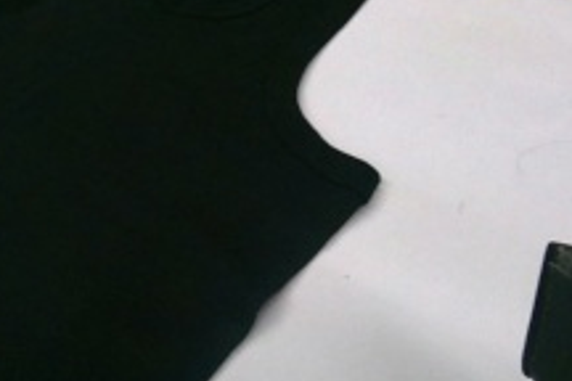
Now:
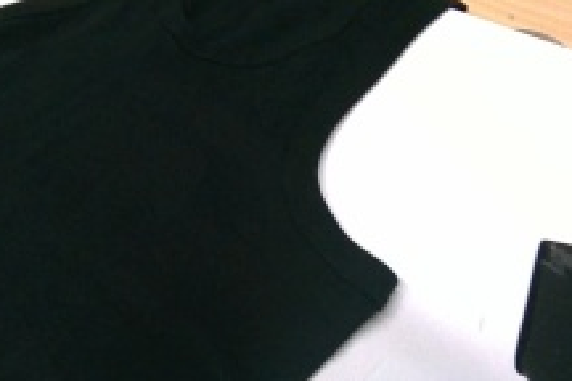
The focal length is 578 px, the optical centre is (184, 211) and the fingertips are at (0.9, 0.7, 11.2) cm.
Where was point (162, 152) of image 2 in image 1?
[149, 92]
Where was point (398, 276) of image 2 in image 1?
[381, 175]
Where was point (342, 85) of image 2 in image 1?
[314, 27]
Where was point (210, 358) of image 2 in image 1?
[210, 255]
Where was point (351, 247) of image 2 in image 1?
[335, 154]
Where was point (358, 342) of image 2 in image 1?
[350, 230]
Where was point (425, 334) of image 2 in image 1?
[410, 218]
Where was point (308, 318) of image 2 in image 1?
[300, 215]
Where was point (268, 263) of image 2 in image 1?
[258, 173]
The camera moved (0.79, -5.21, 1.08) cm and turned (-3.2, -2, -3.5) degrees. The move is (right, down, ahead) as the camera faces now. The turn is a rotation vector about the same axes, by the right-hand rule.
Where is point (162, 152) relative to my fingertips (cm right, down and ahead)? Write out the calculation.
In image 1: (149, 92)
Lens distortion: small
With the camera's turn undone = (149, 92) rotated by (3.2, 2, 3.5) degrees = (177, 57)
Shift in y = 57 − 152 = -95 px
Pixels from centre = 57 − 211 = -154 px
Depth = (focal length × move down − pixels from centre × move ahead) / shift = (578 × (-5.21) − (-154) × 1.08) / (-95) = (-3011.38 − (-166.32)) / (-95) = -2845.06 / (-95) = 29.9 cm
Right of the camera = (x − centre x) × depth / focal length = (162 − 184) × 29.9 / 578 = -1.1 cm
Down from the camera = (y − centre y) × depth / focal length = (152 − 211) × 29.9 / 578 = -3.1 cm
From the fingertips = (right, down, depth) − fingertips = (-1.1, -3.1, 29.9) − (0.9, 0.7, 11.2) = (-2.0, -3.8, 18.7) cm
Between the fingers? no
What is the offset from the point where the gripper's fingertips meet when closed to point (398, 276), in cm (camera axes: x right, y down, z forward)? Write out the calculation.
In image 1: (381, 175)
Lens distortion: small
With the camera's turn undone = (381, 175) rotated by (3.2, 2, 3.5) degrees = (408, 155)
Shift in y = 155 − 276 = -121 px
Pixels from centre = 155 − 211 = -56 px
Depth = (focal length × move down − pixels from centre × move ahead) / shift = (578 × (-5.21) − (-56) × 1.08) / (-121) = (-3011.38 − (-60.48)) / (-121) = -2950.9 / (-121) = 24.4 cm
Right of the camera = (x − centre x) × depth / focal length = (398 − 184) × 24.4 / 578 = 9.0 cm
Down from the camera = (y − centre y) × depth / focal length = (276 − 211) × 24.4 / 578 = 2.7 cm
From the fingertips = (right, down, depth) − fingertips = (9.0, 2.7, 24.4) − (0.9, 0.7, 11.2) = (8.1, 2.0, 13.2) cm
Between the fingers? no
